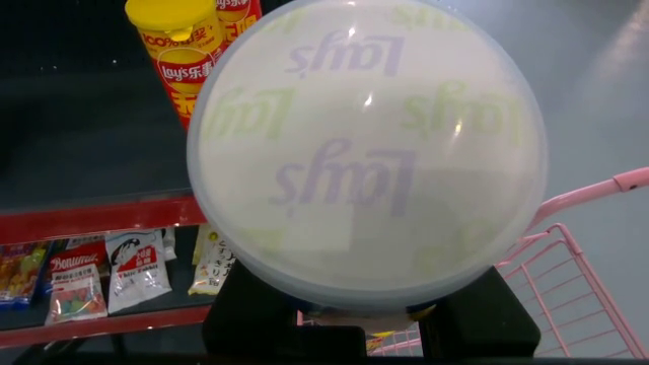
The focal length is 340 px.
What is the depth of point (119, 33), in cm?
54.1
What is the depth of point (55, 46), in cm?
54.6
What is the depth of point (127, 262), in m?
0.764
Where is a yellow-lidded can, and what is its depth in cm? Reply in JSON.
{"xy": [176, 23], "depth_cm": 24.3}
